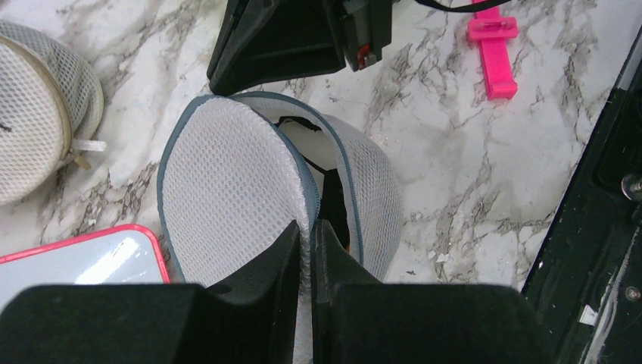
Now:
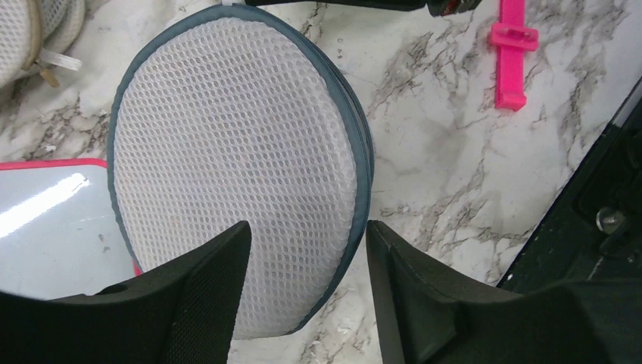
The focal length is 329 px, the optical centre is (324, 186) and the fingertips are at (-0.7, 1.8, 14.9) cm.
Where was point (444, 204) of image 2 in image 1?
[455, 204]
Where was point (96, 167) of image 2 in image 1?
[131, 231]
